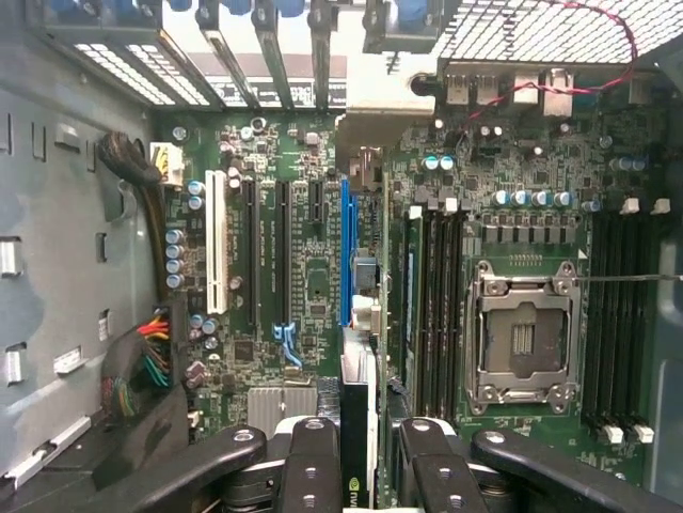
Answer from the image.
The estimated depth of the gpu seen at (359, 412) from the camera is twelve centimetres.
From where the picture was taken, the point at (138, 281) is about twenty-four centimetres away.
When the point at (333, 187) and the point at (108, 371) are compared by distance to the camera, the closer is the point at (108, 371).
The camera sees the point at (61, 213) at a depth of seventeen centimetres.
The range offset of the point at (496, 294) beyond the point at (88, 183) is eight centimetres.
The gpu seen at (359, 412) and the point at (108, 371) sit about fourteen centimetres from each other.
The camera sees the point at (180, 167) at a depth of twenty-five centimetres.
